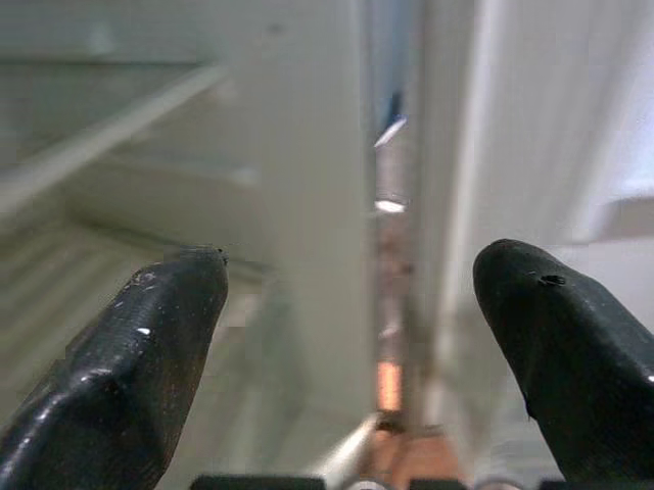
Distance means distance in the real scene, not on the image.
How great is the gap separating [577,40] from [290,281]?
25.9cm

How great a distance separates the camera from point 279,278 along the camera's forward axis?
36.3 cm

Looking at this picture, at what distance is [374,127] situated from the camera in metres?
0.247

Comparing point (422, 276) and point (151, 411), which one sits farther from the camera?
point (422, 276)

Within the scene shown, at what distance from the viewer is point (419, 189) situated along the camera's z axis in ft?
0.849

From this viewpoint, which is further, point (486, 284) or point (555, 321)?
point (486, 284)

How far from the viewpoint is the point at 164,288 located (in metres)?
0.073

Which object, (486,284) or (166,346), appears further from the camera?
(486,284)

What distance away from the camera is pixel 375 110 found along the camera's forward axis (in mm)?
240

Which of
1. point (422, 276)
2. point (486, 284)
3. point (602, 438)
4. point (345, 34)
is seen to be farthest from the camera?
point (422, 276)

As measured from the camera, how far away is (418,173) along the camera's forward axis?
0.829 feet

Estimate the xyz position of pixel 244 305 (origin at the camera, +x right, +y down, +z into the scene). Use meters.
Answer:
(-0.079, 0.058, 0.386)

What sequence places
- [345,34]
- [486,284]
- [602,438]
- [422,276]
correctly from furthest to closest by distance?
1. [422,276]
2. [345,34]
3. [486,284]
4. [602,438]

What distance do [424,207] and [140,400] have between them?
227 mm

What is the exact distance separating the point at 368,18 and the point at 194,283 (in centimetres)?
18.1

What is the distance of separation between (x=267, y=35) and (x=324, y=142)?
6.9cm

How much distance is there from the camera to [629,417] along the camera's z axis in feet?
0.189

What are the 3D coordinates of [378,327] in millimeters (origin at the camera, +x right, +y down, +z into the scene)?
(43, 75, 371)

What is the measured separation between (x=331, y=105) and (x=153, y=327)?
20.7cm

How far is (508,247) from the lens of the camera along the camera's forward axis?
9.5 centimetres

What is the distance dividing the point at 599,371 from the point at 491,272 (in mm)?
37

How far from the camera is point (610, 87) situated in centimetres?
20.3

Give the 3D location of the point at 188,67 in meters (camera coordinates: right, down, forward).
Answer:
(-0.087, -0.107, 0.254)
